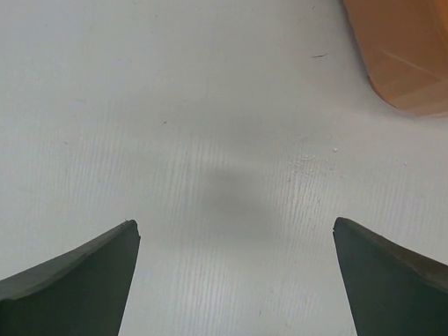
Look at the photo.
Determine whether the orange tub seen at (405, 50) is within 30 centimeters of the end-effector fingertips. Yes
